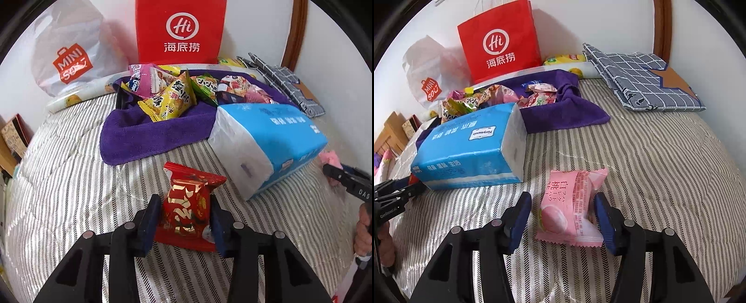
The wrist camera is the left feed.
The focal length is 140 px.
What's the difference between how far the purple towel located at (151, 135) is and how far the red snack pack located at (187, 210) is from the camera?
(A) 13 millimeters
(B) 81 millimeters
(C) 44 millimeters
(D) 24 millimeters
(C)
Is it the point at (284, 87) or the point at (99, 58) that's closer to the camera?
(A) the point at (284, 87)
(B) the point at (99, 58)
(B)
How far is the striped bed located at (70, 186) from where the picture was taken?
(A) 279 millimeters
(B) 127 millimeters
(B)
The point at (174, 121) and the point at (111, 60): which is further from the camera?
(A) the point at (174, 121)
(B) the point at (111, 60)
(B)
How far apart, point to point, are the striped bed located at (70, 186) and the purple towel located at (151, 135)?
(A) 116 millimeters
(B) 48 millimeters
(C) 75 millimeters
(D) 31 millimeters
(A)
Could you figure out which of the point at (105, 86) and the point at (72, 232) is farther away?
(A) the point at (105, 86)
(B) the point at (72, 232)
(A)
